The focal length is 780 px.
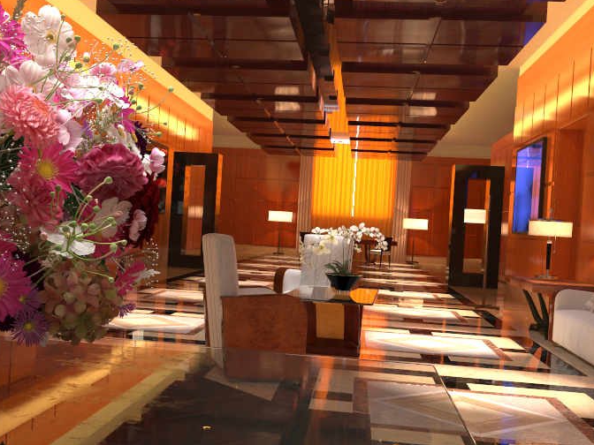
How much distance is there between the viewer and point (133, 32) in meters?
9.41

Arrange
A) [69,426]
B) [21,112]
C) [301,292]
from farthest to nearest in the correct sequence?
[301,292]
[69,426]
[21,112]

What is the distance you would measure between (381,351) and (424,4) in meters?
3.62

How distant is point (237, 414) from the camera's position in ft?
4.06

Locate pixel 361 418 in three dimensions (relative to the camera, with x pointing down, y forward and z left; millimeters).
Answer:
(317, 1275, -103)

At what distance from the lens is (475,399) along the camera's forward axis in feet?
16.8

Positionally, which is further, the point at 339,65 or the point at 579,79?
the point at 339,65

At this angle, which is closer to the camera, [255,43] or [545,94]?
[255,43]

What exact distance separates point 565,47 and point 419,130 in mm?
6110

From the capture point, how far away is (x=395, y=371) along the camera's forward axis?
5.66 ft

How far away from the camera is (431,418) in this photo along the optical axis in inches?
51.4

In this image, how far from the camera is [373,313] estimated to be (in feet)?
32.8

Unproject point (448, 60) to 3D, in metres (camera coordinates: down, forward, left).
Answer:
(-2.08, 10.23, -1.94)

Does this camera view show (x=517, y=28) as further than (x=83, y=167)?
Yes

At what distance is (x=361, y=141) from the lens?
2013 cm

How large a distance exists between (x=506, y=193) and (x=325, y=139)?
4.64m

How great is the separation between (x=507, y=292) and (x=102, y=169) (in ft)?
46.4

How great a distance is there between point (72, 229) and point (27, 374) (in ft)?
1.76

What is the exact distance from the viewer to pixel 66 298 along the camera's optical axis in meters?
1.01

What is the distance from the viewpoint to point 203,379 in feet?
4.90

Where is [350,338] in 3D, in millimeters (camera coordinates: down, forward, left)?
(971, 6578, -443)

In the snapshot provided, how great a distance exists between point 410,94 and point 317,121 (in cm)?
435

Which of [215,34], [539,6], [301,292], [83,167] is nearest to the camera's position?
[83,167]
